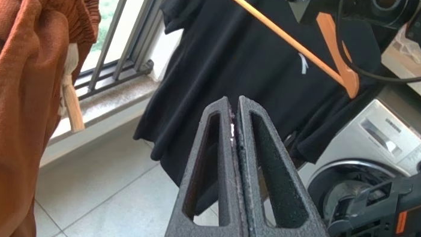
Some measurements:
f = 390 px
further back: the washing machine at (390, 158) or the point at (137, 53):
point at (137, 53)
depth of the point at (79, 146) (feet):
5.2
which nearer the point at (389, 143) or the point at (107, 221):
point at (389, 143)
